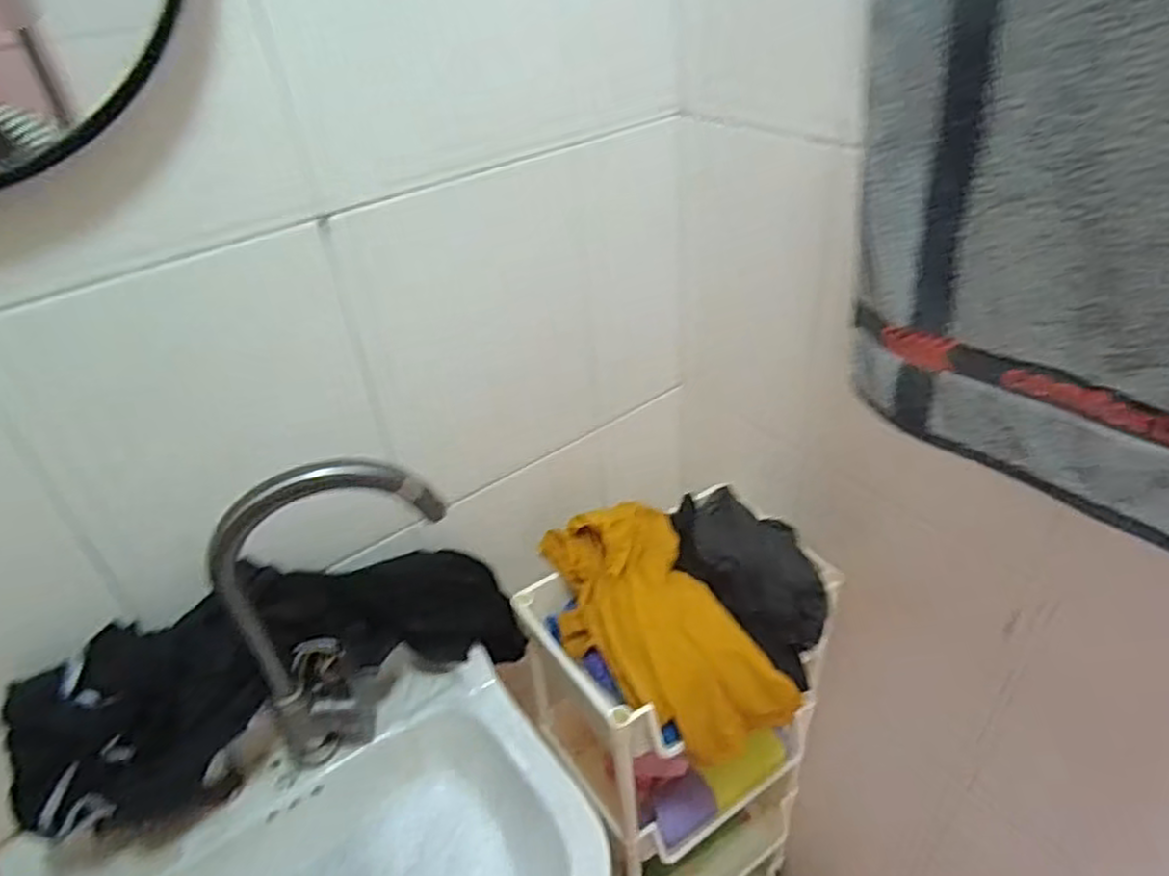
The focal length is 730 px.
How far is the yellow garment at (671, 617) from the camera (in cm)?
77.9
